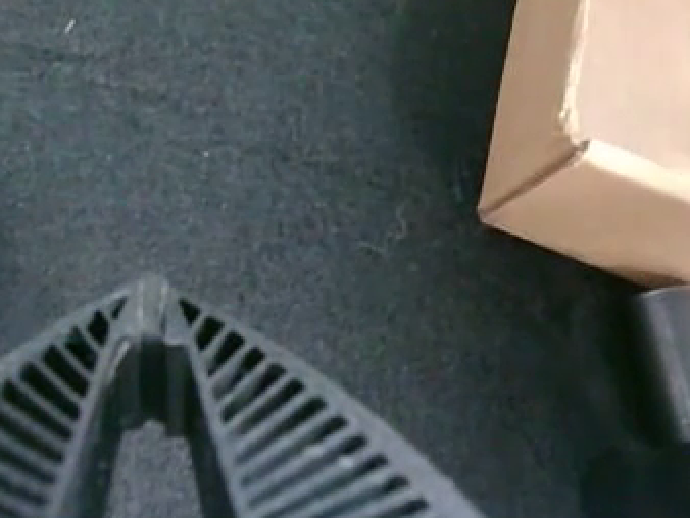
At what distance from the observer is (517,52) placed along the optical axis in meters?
0.214

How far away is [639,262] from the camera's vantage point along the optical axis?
202 millimetres

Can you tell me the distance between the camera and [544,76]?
19.2 cm

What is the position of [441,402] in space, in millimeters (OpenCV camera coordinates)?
(18, 28, 188)

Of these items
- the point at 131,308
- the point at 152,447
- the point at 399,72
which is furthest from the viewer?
the point at 399,72

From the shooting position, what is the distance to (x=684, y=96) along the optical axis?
0.234 meters

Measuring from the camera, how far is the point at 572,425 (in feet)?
0.645

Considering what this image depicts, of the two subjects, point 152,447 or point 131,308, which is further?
point 152,447

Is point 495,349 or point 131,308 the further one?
point 495,349

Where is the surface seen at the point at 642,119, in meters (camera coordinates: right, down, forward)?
(0.070, -0.033, 0.227)

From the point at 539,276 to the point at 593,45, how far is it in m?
0.064

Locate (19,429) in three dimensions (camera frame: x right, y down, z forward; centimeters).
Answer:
(-3.4, 1.8, 9.6)

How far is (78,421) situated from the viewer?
3.94 inches

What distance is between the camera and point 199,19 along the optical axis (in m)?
0.196

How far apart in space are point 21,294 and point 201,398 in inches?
2.91

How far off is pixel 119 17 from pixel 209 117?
2.9cm

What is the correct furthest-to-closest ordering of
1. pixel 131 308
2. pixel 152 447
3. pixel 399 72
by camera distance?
pixel 399 72 > pixel 152 447 > pixel 131 308

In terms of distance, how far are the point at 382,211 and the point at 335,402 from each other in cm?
9.8

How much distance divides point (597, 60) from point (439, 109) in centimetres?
4.6

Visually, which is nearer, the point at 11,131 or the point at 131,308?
the point at 131,308

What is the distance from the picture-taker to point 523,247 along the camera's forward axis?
0.207 metres

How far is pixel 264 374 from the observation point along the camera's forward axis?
0.108 meters

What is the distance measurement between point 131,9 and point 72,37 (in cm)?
1.5
